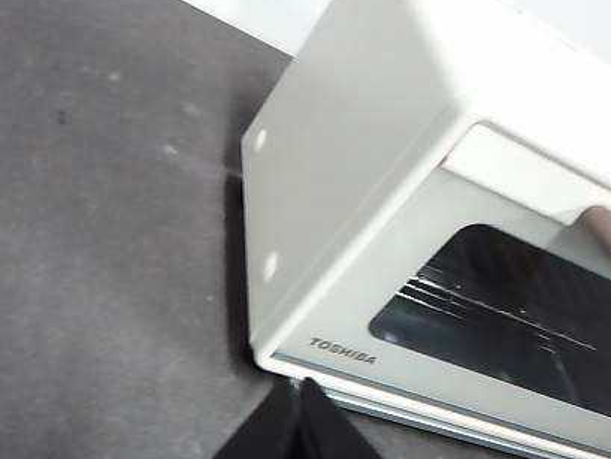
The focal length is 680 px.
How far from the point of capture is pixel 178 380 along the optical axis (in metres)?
0.356

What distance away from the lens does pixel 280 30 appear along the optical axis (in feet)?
2.406

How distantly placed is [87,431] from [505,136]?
0.223 meters

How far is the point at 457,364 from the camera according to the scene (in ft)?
1.246

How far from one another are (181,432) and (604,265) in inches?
8.70

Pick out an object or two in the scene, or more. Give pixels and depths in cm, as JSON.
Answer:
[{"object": "bench", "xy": [3, 293], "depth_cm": 33.5}, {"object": "oven", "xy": [407, 172], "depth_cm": 28.4}]

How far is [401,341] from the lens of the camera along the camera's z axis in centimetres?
35.9

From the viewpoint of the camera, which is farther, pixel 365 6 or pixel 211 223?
pixel 211 223

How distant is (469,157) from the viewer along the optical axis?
0.900ft

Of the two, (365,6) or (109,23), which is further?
(109,23)

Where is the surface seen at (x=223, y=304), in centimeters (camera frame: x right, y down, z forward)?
(-5.0, 4.6, 41.4)

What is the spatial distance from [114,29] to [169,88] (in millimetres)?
78

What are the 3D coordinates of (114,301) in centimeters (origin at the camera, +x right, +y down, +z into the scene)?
(-10.4, 3.9, 36.9)

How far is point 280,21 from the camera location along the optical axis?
0.727 meters

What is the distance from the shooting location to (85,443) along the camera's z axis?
303mm

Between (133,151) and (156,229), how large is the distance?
0.247ft

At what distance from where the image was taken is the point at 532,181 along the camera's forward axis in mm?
286

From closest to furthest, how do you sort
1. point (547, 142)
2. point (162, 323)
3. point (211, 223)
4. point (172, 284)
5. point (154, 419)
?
1. point (547, 142)
2. point (154, 419)
3. point (162, 323)
4. point (172, 284)
5. point (211, 223)
